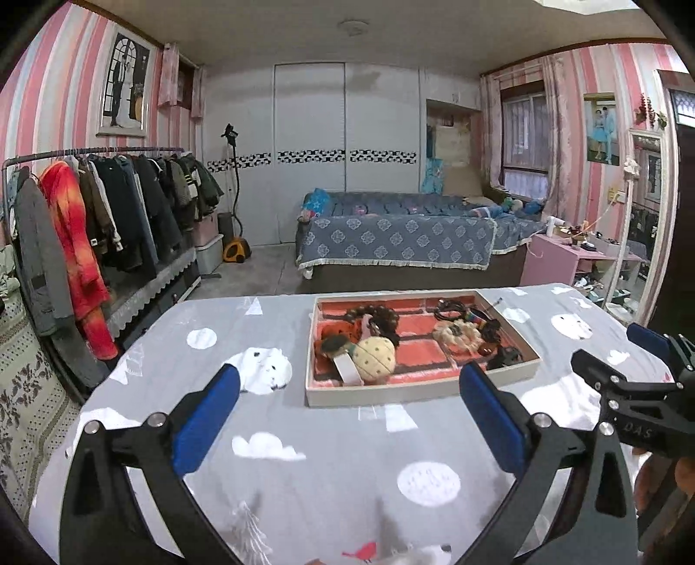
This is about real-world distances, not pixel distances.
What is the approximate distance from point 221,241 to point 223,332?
2.920 m

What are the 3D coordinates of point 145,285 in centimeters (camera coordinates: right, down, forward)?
(-139.6, 0.1, 146.2)

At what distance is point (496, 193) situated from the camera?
298.9 centimetres

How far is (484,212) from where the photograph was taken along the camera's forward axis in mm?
2414

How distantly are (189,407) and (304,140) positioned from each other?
3588 mm

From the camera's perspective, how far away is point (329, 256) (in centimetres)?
160.6

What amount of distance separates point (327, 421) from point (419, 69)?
4.090m

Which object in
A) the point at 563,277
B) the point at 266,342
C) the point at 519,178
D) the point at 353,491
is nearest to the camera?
the point at 353,491

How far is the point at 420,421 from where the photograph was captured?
27.8 cm

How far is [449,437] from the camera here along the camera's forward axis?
0.824ft

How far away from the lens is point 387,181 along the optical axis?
11.116 feet

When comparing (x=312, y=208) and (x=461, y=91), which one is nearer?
(x=312, y=208)

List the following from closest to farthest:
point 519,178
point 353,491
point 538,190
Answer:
point 353,491 < point 538,190 < point 519,178

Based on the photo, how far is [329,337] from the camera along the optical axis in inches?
14.49

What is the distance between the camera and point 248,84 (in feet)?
8.579

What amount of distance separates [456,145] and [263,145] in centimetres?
271.6

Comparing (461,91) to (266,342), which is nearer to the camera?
(266,342)

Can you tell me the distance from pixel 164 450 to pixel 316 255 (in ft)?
5.066

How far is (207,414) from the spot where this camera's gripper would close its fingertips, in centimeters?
7.4

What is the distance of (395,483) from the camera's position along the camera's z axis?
206mm

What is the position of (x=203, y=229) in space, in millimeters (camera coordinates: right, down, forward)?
(-1527, -593, 2504)

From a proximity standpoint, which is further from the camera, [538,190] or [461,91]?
[461,91]

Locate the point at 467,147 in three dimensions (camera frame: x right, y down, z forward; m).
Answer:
(1.769, -2.036, 3.315)

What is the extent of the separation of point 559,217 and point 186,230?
345.1 centimetres

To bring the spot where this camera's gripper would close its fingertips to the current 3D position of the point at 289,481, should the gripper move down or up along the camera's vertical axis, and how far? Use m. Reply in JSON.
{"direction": "down", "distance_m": 0.159}

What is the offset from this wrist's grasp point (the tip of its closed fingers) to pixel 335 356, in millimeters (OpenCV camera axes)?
(-16, 57, 206)

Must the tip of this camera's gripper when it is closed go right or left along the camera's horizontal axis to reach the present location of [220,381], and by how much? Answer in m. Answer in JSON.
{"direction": "left", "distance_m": 0.049}
